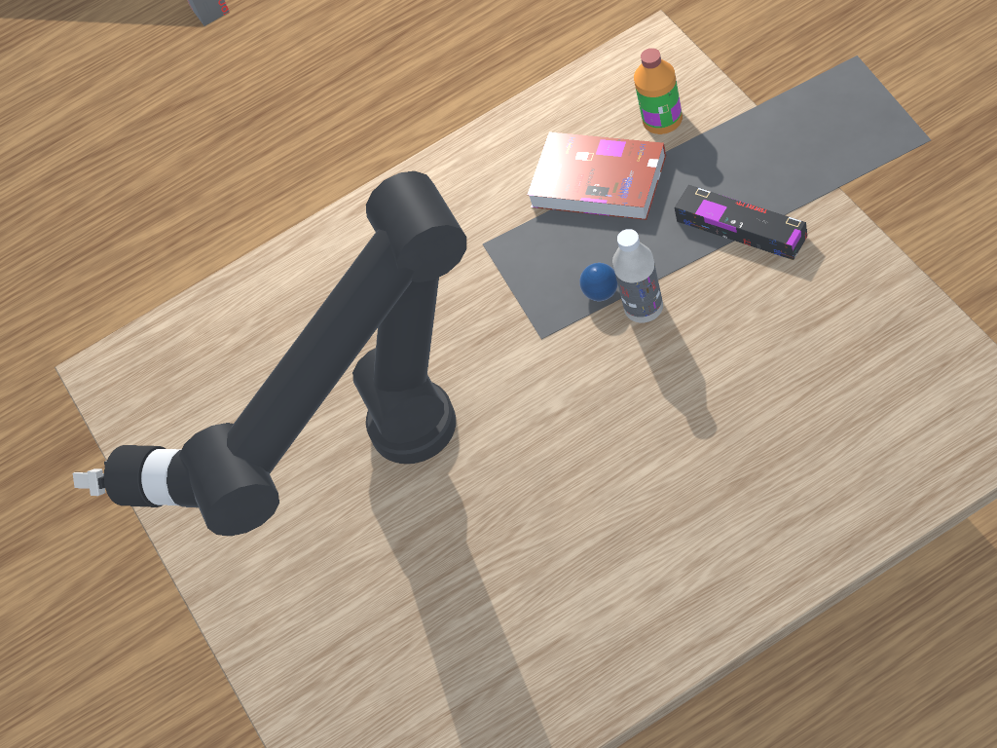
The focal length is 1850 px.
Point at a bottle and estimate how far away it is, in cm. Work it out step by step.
Position in the image: (637, 278)
Edges: (616, 280), (655, 271)
Apparent size = √((655 - 616)² + (280 - 271)²) = 40 px
True size ≈ 5.6 cm
Distance from the camera = focal length · true size / apparent size = 1850 · 5.6 / 40 = 259.0 cm
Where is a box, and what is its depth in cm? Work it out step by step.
Position in the image: (741, 222)
Edges: (677, 202), (803, 242)
Apparent size = √((803 - 677)² + (242 - 202)²) = 132 px
True size ≈ 20.0 cm
Distance from the camera = focal length · true size / apparent size = 1850 · 20.0 / 132 = 280.3 cm
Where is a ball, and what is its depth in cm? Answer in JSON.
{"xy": [598, 281], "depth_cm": 269.0}
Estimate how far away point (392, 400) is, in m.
2.539
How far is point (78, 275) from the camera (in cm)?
392.8
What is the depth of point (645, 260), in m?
2.599
